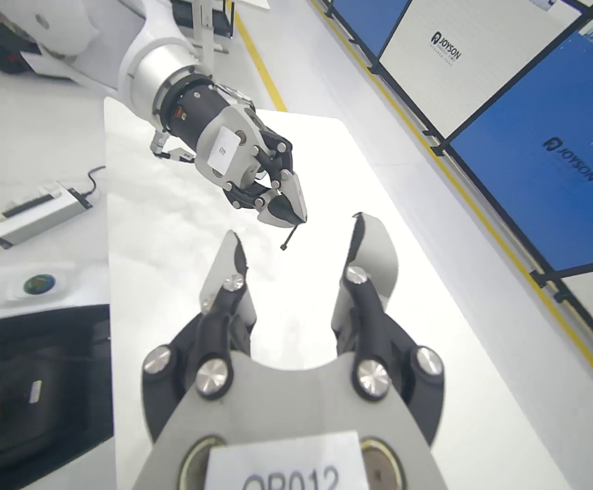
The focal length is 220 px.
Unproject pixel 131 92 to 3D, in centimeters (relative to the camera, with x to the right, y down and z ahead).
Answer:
(-13.9, -11.6, 17.0)

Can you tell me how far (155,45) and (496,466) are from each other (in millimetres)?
672

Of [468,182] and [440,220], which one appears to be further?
[468,182]

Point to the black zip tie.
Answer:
(291, 235)

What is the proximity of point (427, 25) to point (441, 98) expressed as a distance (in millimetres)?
694

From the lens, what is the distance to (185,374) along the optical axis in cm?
6.5

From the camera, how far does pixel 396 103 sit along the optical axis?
7.627 feet

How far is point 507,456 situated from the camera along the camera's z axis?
0.330 m

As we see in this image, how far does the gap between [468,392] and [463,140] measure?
7.555ft

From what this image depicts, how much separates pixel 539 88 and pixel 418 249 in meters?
2.046

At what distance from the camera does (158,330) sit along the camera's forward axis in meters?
0.257

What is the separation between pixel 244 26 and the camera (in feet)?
6.925

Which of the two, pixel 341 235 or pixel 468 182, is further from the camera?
pixel 468 182

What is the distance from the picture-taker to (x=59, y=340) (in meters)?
0.480

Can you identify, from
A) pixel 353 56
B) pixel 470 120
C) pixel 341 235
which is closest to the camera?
pixel 341 235

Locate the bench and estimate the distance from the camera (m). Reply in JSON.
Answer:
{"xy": [153, 241], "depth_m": 0.304}

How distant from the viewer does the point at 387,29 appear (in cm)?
231.4

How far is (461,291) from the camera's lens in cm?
140.5

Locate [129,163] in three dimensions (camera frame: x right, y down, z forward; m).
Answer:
(-0.287, -0.117, 0.347)
